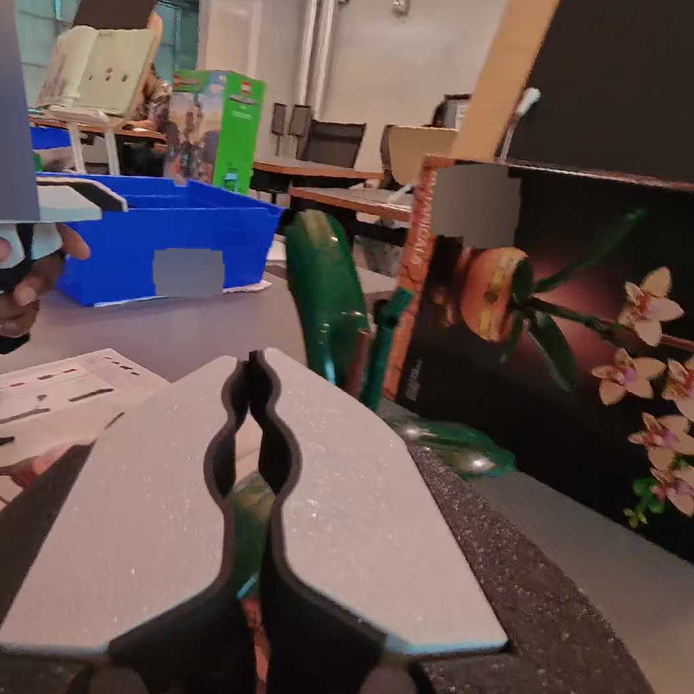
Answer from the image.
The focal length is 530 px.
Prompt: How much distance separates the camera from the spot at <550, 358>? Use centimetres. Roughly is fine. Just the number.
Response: 37

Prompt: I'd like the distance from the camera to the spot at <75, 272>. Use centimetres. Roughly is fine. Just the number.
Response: 51

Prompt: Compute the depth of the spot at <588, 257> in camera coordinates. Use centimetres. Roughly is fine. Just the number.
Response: 34

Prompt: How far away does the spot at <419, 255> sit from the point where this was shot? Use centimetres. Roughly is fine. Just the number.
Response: 42

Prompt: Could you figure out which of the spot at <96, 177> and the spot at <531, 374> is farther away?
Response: spot at <96, 177>

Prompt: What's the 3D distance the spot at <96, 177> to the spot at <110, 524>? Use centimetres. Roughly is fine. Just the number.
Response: 73

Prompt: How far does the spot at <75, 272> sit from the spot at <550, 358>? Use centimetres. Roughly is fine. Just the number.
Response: 44

